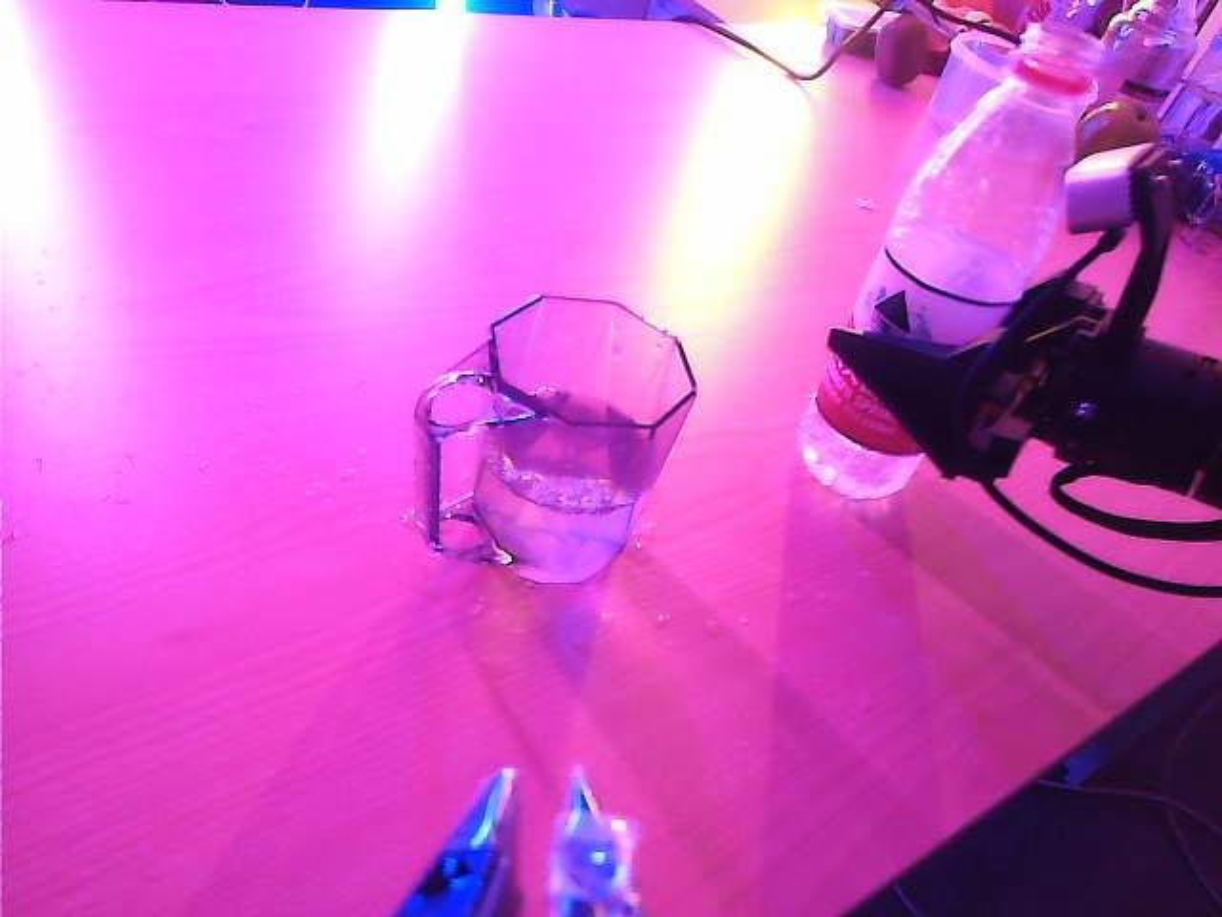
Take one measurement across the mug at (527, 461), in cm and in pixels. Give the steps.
Physical span ≈ 12.2 cm
Endpoints: (482, 559), (602, 301)
Span in pixels = sqrt((602 - 482)^2 + (559 - 301)^2) = 285 px
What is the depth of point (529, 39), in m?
0.87
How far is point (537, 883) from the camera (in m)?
0.29
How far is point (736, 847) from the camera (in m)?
0.32
